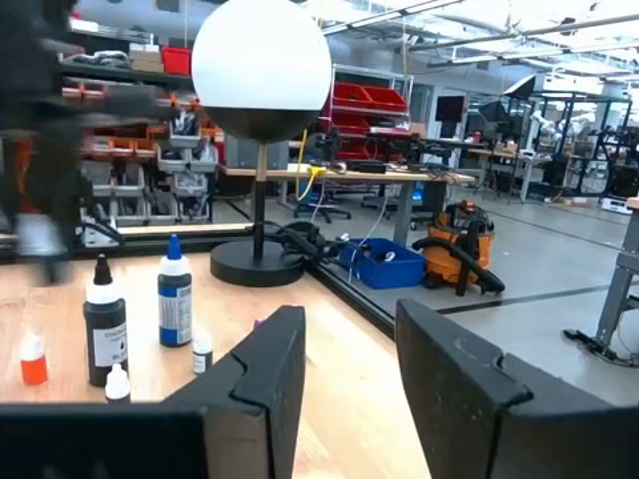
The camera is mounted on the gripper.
Prompt: farther from camera: the spot at pixel (633, 121) or the red-tipped dropper @ (33, 358)?
Response: The spot at pixel (633, 121).

Prompt: Q: distance between the red-tipped dropper @ (33, 358) and the spot at pixel (394, 257)?
Response: 2.73 metres.

Prompt: Depth to the black bottle @ (104, 325), please.
Response: 0.37 metres.

Prompt: So how far away from us is the spot at pixel (334, 433) in this picture?
Response: 0.36 metres.

Prompt: How far does the camera sit from the spot at pixel (394, 257)?
Response: 2.99 metres.

Prompt: What's the distance to the spot at pixel (599, 47) from the camera position?
Response: 5.23 metres.

Prompt: In this picture, how far from the camera is the spot at pixel (317, 394)?
Response: 0.41 metres.

Prompt: Not the pixel distance, the real one: how far is the spot at pixel (358, 21) from the black bottle @ (104, 325)?
Response: 5.48 metres.

